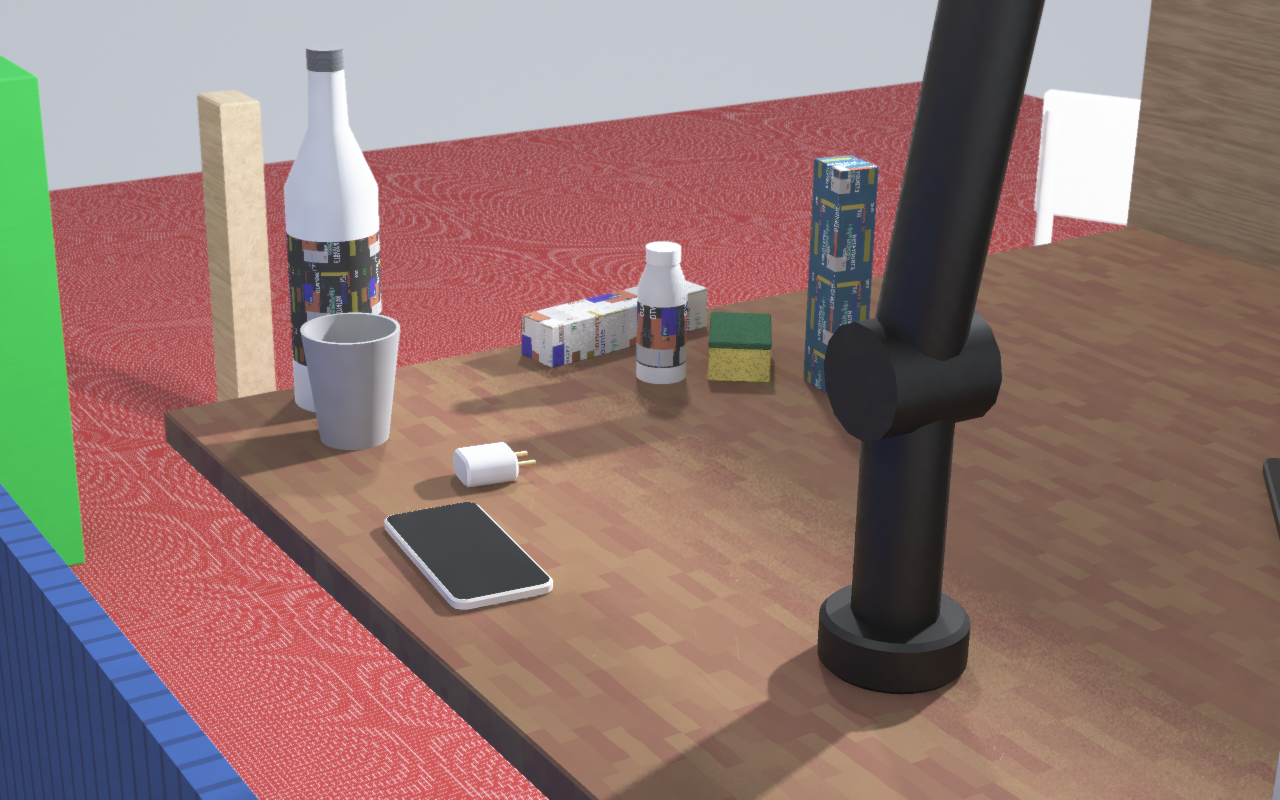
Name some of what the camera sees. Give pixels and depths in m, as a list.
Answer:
- phone [467,556]: 1.327 m
- plug [488,464]: 1.451 m

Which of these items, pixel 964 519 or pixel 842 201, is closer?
pixel 964 519

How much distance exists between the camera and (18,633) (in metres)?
1.031

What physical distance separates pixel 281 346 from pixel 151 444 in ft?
2.097

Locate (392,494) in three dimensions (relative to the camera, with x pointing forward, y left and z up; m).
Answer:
(1.444, 0.188, -0.072)

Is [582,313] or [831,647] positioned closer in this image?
[831,647]

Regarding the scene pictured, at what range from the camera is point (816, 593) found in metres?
1.300

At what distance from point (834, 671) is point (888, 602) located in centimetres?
5.7

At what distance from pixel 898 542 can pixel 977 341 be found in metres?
0.132

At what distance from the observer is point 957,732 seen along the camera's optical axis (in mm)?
1132

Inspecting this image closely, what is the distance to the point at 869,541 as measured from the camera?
3.822 feet

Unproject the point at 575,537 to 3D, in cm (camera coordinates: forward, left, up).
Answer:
(137.8, 4.7, -10.0)

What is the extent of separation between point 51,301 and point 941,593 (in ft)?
7.693

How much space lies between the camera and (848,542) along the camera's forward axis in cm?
137.7

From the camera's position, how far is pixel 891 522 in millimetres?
1151

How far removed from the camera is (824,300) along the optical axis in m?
1.639

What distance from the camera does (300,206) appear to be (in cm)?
153.9

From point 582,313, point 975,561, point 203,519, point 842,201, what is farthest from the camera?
point 203,519
